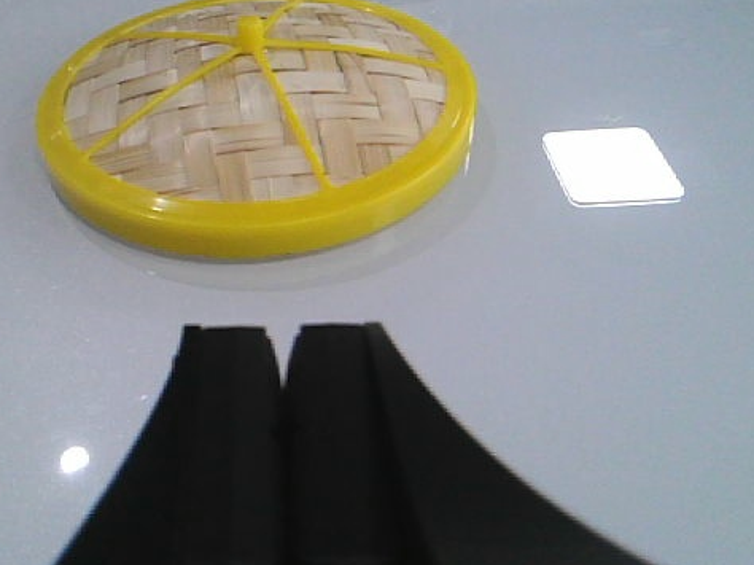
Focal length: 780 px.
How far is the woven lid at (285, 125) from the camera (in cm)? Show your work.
Physical size ≈ 21.0 cm
Edge pixels: (37, 125), (474, 125)
Size in pixels = 474 - 37 = 437 px
Distance = focal length · physical size / size in pixels = 780 · 21.0 / 437 = 37.5 cm
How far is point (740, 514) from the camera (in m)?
0.234
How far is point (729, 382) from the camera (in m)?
0.271
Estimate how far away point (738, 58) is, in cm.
43.6
